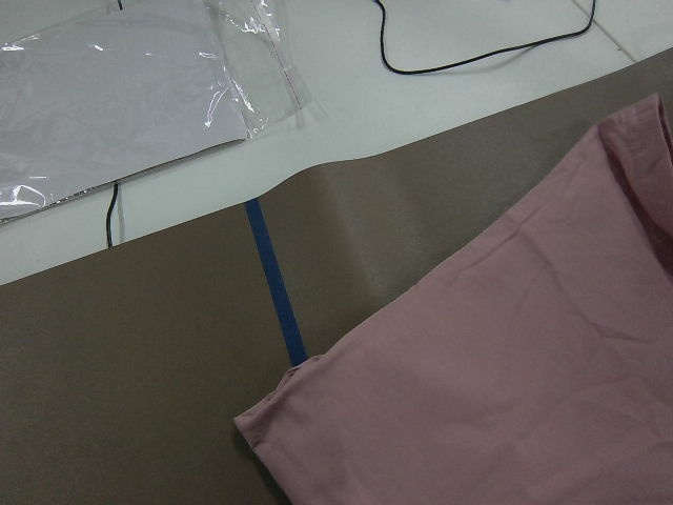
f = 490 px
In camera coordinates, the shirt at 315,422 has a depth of 10.5 inches.
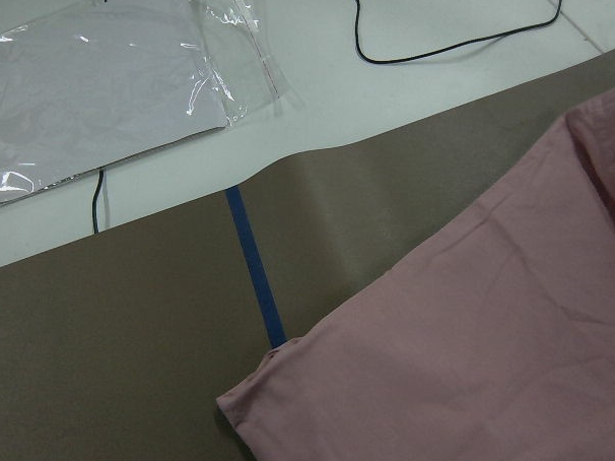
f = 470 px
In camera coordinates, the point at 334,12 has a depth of 23.4 inches.
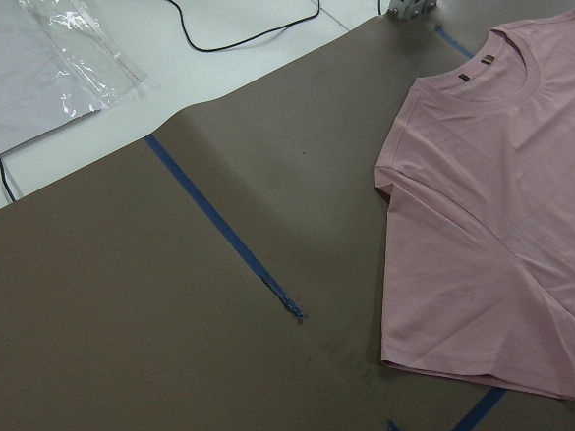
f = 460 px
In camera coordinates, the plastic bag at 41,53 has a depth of 26.5 inches.
